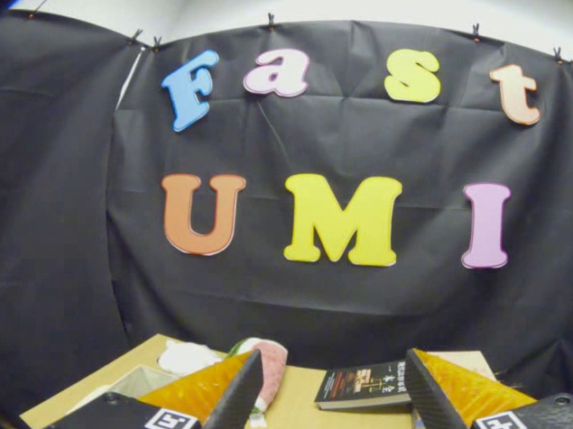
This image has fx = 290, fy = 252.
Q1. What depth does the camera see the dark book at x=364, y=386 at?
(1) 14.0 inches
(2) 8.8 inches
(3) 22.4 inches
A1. 3

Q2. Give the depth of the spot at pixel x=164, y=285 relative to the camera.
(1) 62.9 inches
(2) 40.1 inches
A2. 2

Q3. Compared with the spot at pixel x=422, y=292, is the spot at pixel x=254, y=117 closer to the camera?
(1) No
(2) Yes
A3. 1

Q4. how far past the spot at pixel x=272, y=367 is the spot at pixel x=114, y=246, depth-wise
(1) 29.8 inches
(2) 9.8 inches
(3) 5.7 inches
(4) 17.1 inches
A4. 4

